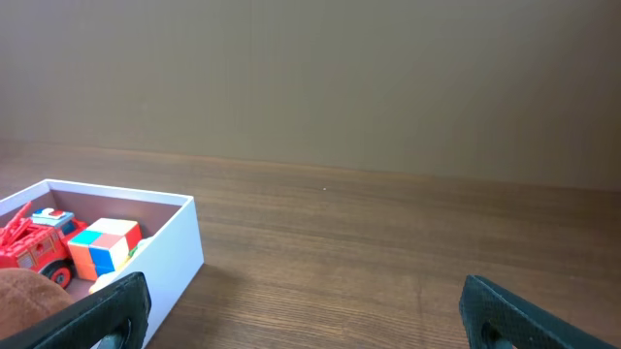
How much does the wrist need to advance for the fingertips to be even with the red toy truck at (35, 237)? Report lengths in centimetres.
Around 17.6 cm.
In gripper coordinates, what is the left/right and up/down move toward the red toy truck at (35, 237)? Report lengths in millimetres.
266 mm left, then 111 mm down.
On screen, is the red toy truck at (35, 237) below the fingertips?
No.
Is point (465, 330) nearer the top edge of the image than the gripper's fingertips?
No.
